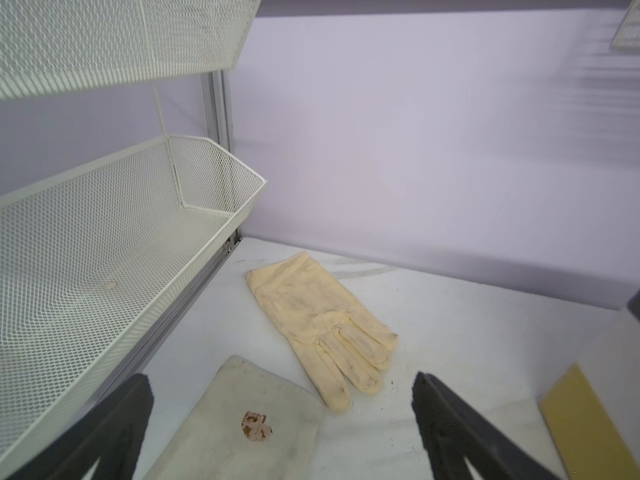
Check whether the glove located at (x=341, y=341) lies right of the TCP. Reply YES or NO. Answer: YES.
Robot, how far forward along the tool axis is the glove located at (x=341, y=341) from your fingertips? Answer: 20.5cm.
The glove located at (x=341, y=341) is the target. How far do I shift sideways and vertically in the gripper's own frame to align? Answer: Right: 7.6cm, then down: 19.7cm.
